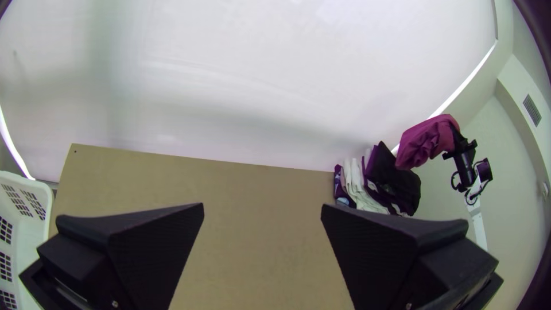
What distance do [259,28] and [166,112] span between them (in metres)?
0.297

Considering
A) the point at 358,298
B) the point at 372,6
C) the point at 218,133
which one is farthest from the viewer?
the point at 218,133

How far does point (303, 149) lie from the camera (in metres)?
0.725

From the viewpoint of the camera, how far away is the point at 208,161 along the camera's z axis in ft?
1.814

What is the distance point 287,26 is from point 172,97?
30.7 centimetres

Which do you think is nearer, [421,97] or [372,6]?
[372,6]

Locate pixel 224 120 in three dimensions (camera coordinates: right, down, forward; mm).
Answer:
(-101, -103, 526)

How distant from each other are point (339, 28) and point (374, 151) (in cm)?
48.0

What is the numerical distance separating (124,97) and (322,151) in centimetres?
70.7

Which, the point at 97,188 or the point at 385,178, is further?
the point at 385,178

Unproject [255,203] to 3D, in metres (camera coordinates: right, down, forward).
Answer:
(-0.017, 0.125, 0.543)

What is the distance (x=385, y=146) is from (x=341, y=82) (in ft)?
1.104

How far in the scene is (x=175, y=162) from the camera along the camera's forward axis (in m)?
0.500

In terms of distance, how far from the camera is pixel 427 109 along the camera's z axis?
72.3cm

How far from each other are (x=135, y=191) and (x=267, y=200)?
1.191ft

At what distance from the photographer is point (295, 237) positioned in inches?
20.99

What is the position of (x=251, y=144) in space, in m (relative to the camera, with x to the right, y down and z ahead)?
(-0.034, -0.046, 0.632)

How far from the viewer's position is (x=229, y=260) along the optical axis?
413mm

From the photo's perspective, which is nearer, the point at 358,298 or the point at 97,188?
the point at 358,298

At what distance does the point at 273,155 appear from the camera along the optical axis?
2.313 feet

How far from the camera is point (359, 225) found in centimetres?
7.2

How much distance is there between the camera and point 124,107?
393mm

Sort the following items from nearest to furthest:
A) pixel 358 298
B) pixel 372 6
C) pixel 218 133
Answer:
pixel 358 298, pixel 372 6, pixel 218 133
